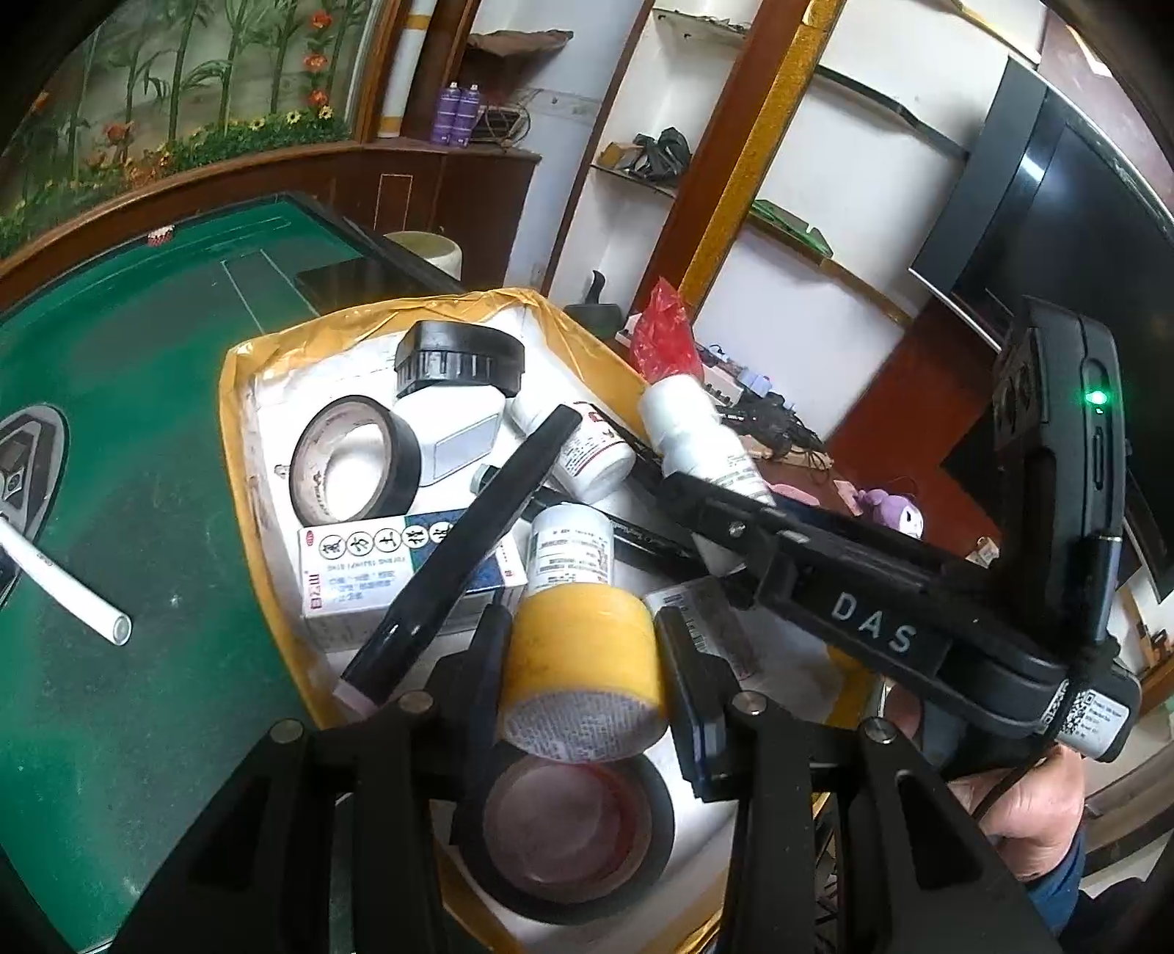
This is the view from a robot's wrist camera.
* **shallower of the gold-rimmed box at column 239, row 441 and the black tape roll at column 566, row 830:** The black tape roll.
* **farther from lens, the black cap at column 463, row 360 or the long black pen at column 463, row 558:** The black cap.
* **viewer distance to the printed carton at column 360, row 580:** 0.13 m.
